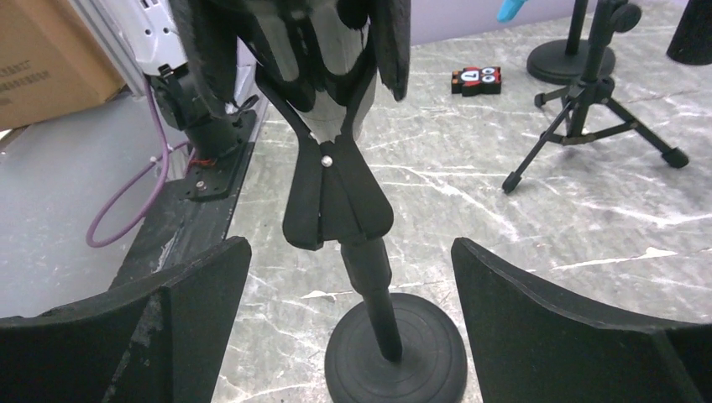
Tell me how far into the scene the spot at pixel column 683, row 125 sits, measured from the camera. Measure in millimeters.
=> 410 mm
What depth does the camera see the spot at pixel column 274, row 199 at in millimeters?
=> 453 mm
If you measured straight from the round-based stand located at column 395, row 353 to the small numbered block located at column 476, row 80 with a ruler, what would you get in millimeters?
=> 407 mm
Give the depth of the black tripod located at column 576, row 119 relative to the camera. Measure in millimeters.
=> 380 mm
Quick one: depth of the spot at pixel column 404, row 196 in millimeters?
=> 414 mm
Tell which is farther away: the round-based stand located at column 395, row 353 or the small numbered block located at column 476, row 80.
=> the small numbered block
